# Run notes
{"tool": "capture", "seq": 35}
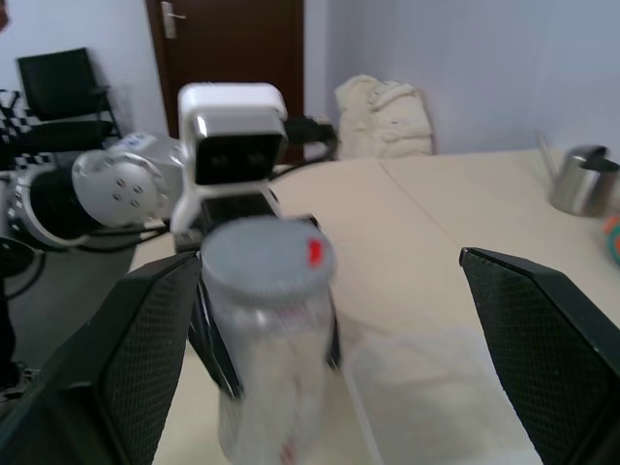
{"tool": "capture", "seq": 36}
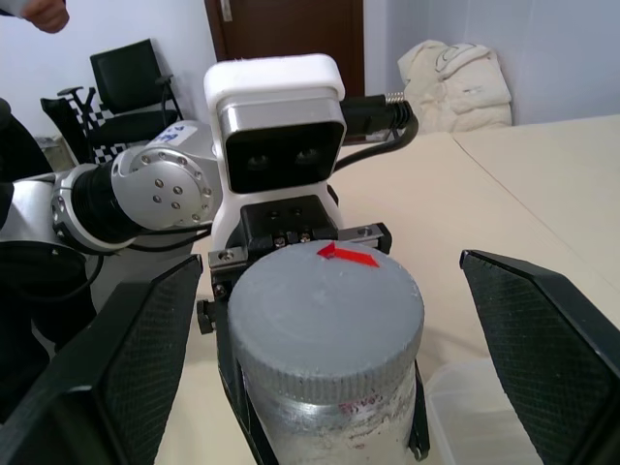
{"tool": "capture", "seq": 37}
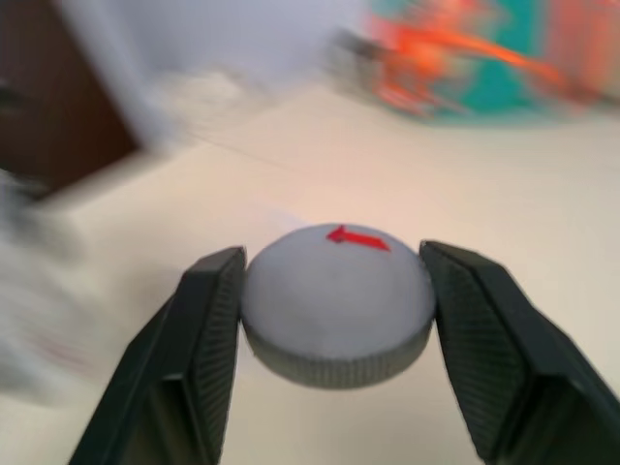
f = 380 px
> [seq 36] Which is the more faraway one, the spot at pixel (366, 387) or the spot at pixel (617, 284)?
The spot at pixel (617, 284).
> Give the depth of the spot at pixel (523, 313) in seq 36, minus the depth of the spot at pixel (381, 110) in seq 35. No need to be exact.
-119 centimetres.
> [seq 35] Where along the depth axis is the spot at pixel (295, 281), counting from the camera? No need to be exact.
About 13 centimetres.
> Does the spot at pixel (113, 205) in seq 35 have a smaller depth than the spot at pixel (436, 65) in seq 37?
Yes.
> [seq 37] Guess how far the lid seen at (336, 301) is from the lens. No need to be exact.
About 8 centimetres.
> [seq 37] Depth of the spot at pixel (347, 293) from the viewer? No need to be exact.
About 8 centimetres.
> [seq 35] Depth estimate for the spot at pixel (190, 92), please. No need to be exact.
About 17 centimetres.
